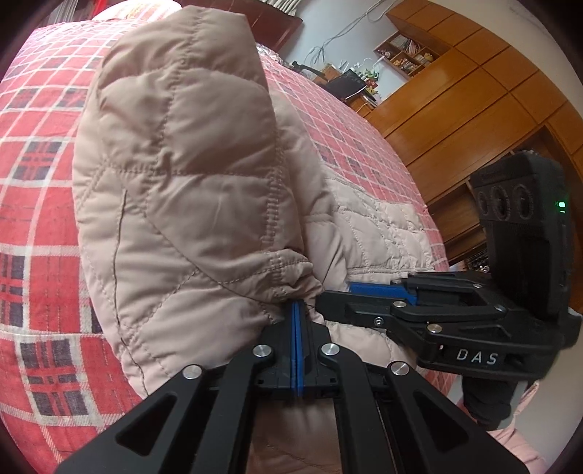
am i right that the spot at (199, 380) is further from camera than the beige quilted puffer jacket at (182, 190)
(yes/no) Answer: No
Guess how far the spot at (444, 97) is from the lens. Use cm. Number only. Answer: 128.4
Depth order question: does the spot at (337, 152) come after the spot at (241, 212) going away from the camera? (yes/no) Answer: Yes
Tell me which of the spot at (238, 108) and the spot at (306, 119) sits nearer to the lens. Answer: spot at (238, 108)
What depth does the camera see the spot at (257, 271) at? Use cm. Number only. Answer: 10.2
